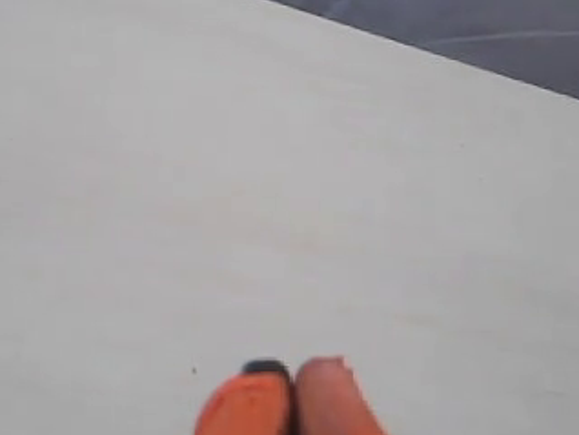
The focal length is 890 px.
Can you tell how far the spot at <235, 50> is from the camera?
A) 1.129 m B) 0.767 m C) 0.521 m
C
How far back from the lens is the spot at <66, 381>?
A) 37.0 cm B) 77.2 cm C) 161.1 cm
A
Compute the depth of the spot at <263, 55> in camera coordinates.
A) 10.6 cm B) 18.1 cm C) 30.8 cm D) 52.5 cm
D
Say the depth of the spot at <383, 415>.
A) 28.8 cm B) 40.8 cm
B
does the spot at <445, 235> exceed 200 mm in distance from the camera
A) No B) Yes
B
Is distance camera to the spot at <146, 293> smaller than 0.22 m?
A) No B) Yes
A
